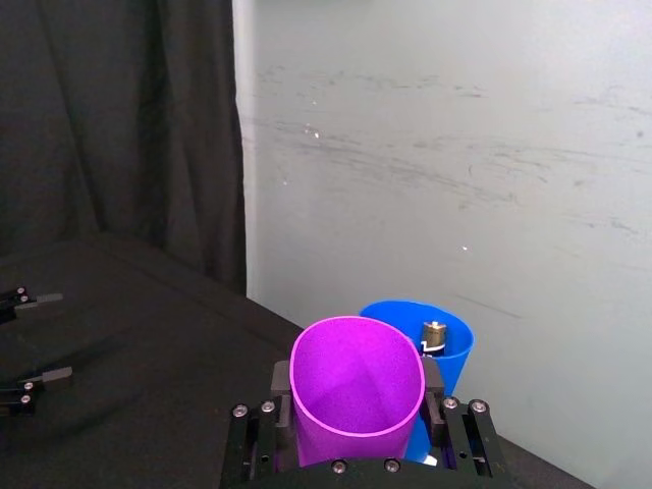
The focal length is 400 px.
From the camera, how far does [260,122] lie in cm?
86.6

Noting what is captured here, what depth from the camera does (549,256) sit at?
57.9cm

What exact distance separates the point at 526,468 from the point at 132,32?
82.4 centimetres

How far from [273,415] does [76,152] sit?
2.412 ft

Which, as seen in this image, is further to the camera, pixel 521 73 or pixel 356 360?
pixel 521 73

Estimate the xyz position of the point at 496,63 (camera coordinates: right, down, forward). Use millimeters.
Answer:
(235, -249, 545)

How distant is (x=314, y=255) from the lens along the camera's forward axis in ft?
2.922

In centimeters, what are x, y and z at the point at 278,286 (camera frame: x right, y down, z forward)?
(-11.7, 10.5, 100.9)

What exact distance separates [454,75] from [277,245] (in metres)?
0.542

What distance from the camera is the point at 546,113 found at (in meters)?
0.527

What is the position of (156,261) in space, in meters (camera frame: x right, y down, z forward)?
(-0.285, 0.027, 0.675)

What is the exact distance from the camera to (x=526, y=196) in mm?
574

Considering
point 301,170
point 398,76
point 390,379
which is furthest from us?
point 301,170

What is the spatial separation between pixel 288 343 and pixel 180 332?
0.138 m

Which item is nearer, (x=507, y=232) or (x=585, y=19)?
(x=585, y=19)

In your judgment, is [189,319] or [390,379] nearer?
[390,379]

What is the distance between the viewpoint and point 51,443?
1.152ft

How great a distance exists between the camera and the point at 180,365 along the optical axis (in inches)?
17.66

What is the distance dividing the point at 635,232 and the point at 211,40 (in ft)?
2.499

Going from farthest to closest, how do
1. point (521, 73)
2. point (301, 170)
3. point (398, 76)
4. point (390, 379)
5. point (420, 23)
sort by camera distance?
point (301, 170)
point (398, 76)
point (420, 23)
point (521, 73)
point (390, 379)

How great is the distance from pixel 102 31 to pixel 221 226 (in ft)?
1.392

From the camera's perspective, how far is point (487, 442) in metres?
0.125

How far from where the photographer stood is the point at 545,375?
640mm
